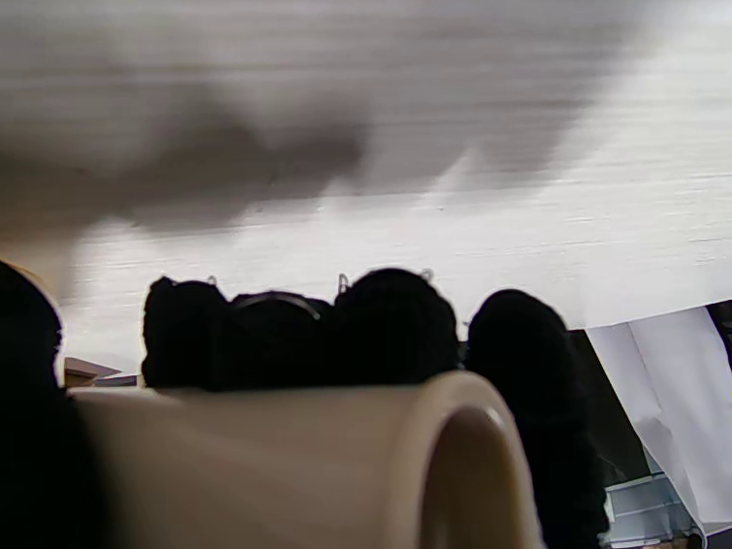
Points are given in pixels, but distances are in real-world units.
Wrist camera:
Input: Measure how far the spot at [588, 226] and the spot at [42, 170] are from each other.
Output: About 14.4 cm.
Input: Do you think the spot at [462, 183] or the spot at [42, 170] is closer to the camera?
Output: The spot at [42, 170] is nearer.
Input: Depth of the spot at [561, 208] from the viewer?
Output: Estimated at 14.2 cm.
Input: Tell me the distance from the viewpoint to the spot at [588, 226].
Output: The camera is 16.3 cm from the spot at [588, 226].
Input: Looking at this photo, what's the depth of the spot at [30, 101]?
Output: Approximately 6.8 cm.
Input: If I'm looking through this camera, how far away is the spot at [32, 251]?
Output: It's 12.5 cm away.
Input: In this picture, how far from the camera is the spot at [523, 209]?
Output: Looks like 13.9 cm.
